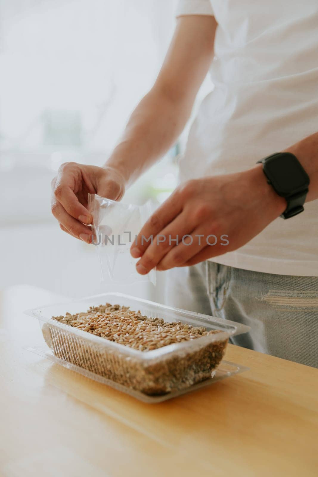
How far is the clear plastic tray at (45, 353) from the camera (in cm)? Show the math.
Edge pixels: (33, 353), (244, 369)
True span: about 31.2 cm
Span in the image = sqrt((244 - 33)^2 + (369 - 353)^2) = 212 px
Focal length: about 440 px
Distance from the camera = focal length * true span / span in the image = 440 * 31.2 / 212 = 64.8 cm
